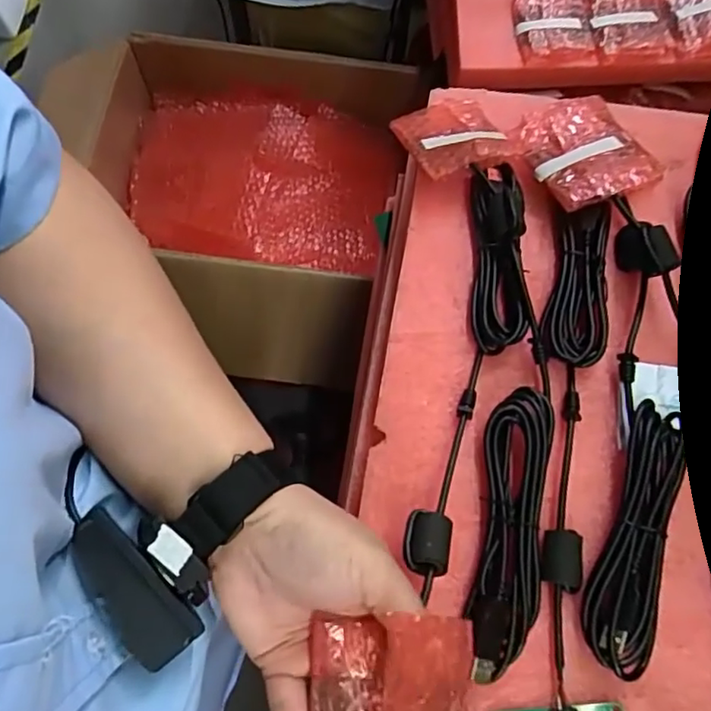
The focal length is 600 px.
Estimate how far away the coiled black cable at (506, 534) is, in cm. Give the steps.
Edge pixels: (527, 387), (493, 682)
Real size ≈ 17.3 cm
Size in pixels = √((527 - 493)² + (682 - 387)²) = 297 px
Distance = focal length · real size / size in pixels = 600 · 17.3 / 297 = 34.9 cm
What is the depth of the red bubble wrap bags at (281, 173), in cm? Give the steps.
Edge pixels: (134, 157), (392, 193)
Real size ≈ 36.2 cm
Size in pixels = √((392 - 134)² + (193 - 157)²) = 260 px
Distance = focal length · real size / size in pixels = 600 · 36.2 / 260 = 83.5 cm
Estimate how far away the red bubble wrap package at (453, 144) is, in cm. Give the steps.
Edge pixels: (389, 126), (517, 151)
Real size ≈ 9.9 cm
Size in pixels = √((517 - 389)² + (151 - 126)²) = 130 px
Distance = focal length · real size / size in pixels = 600 · 9.9 / 130 = 45.7 cm
